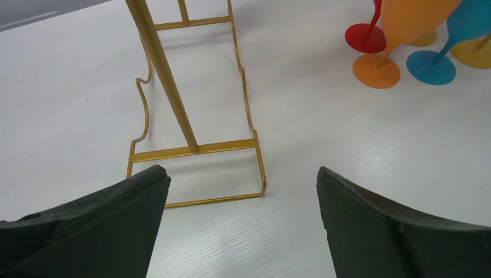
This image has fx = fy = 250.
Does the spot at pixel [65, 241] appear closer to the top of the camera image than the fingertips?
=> no
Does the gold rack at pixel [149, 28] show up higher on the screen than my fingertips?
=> yes
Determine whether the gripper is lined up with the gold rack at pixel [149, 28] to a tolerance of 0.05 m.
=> no
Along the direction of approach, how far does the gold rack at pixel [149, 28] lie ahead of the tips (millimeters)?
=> 65 mm
